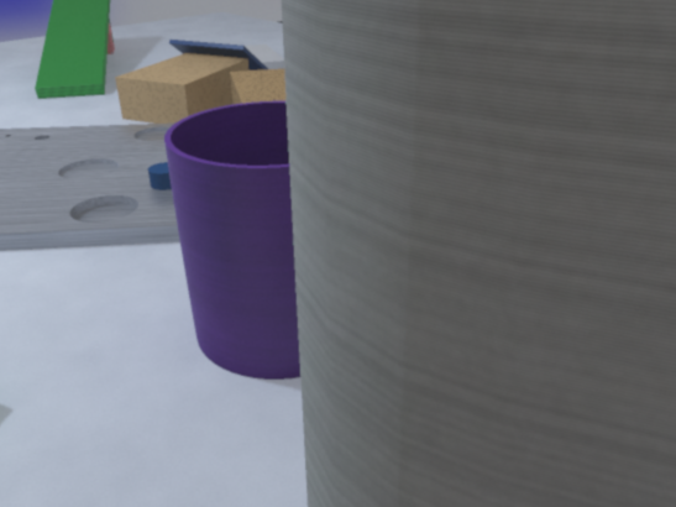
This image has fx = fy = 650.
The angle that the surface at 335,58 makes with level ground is 90°.
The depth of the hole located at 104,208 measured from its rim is 6 mm.
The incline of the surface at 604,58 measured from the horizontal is 90°.
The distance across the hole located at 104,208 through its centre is 40 mm.
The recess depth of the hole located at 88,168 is 3 mm.
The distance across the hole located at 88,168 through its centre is 40 mm.
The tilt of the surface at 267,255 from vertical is 1°.
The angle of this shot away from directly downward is 61°.
